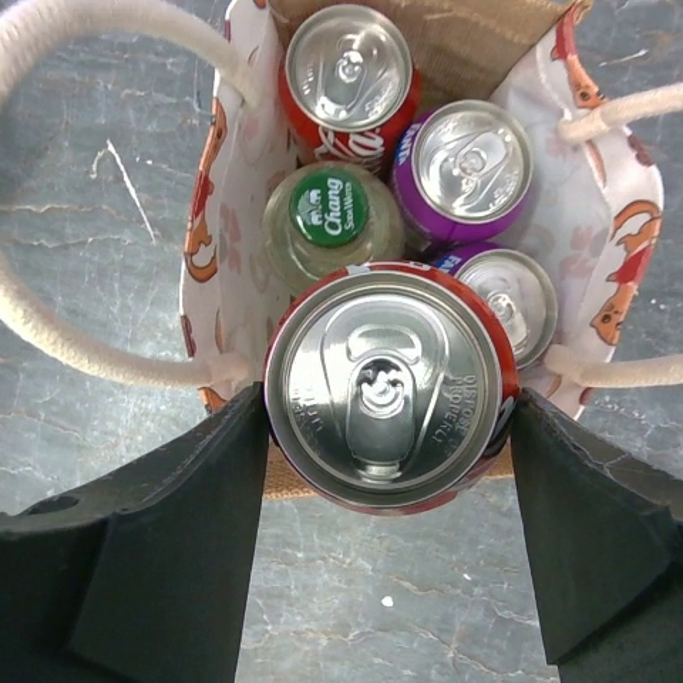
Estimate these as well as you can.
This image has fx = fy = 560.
Width-wise, the purple can at (463, 171) comes in at 6.3 cm.
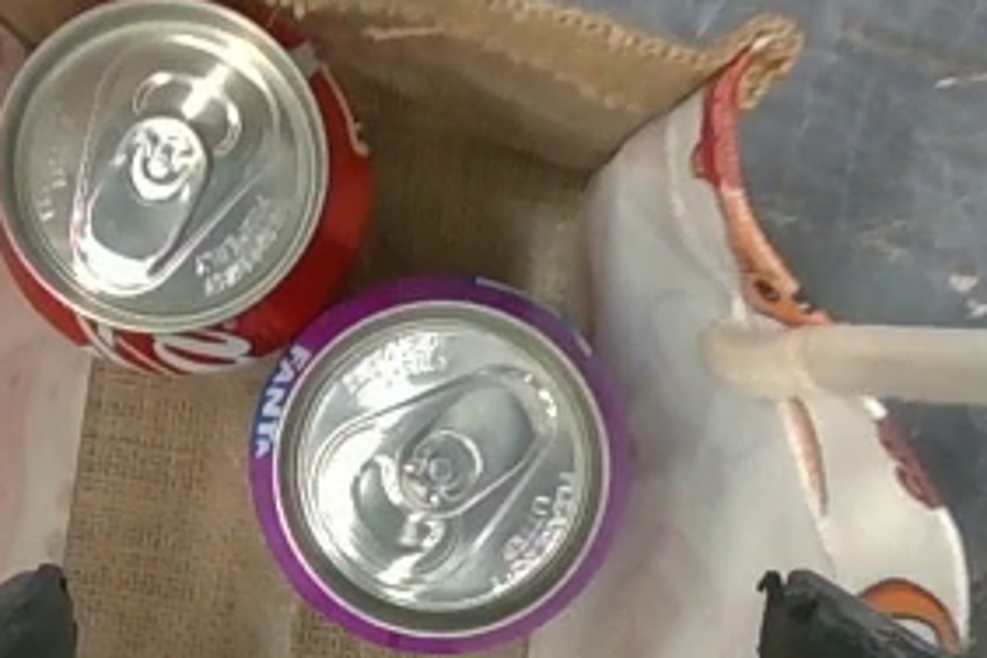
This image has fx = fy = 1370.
Width-wise, the purple beverage can comes in at 6.1 cm.
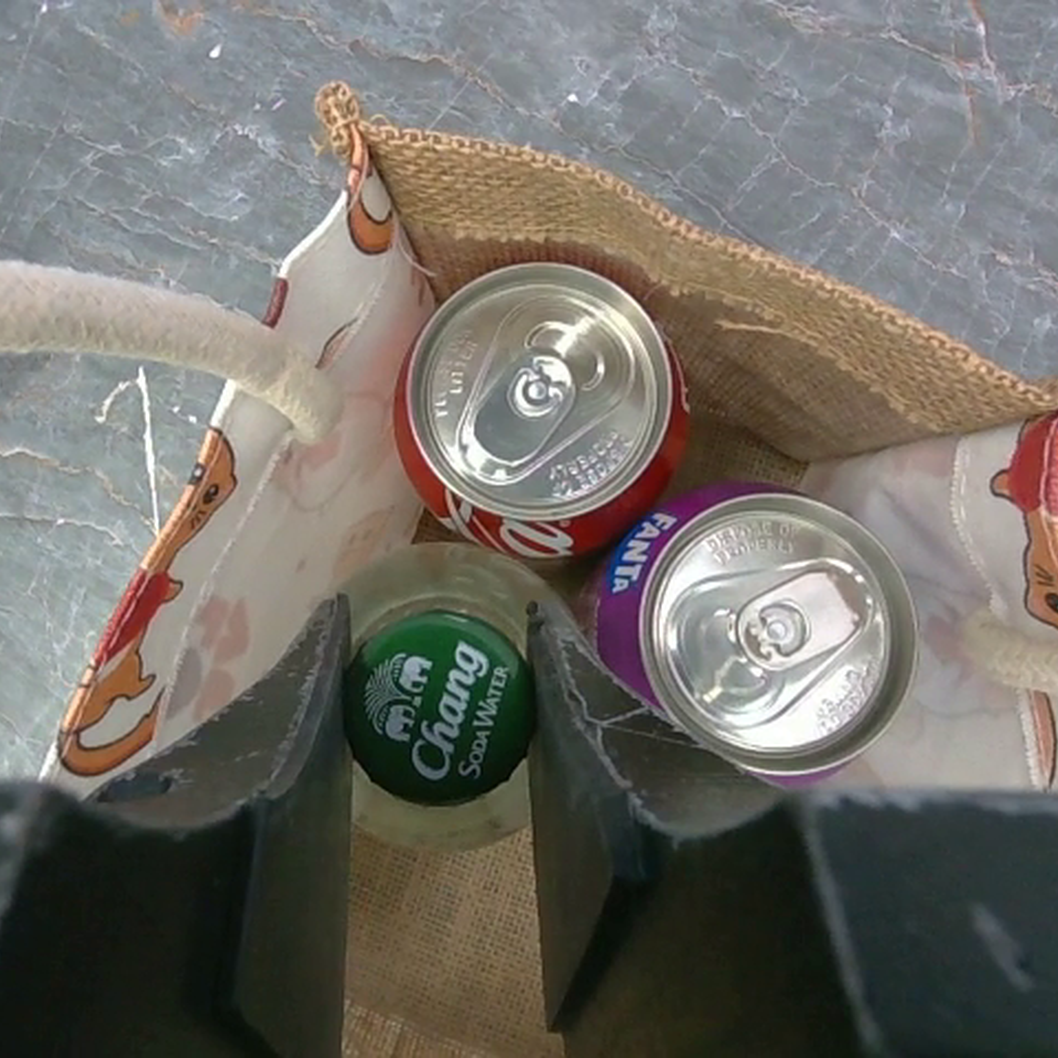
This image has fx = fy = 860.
Width-wise, the red cola can at (541, 395) comes in at 6.0 cm.
